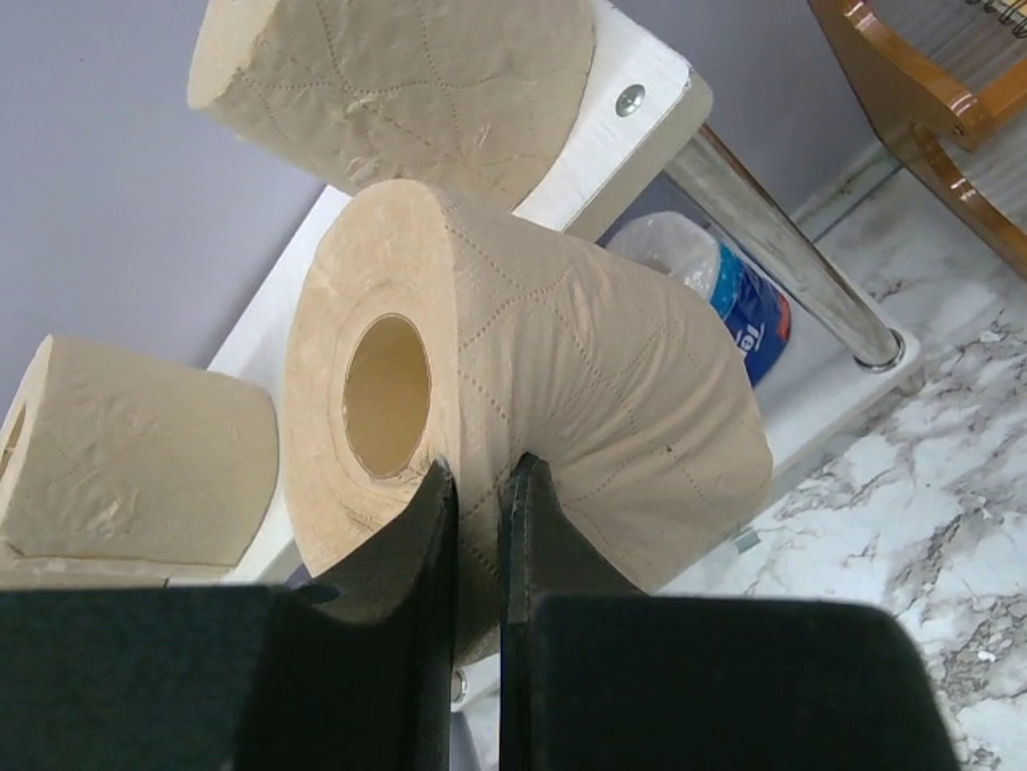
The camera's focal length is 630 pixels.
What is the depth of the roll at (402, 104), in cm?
20.0
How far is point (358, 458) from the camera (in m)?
0.17
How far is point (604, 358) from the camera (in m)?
0.15
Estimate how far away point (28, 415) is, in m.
0.27
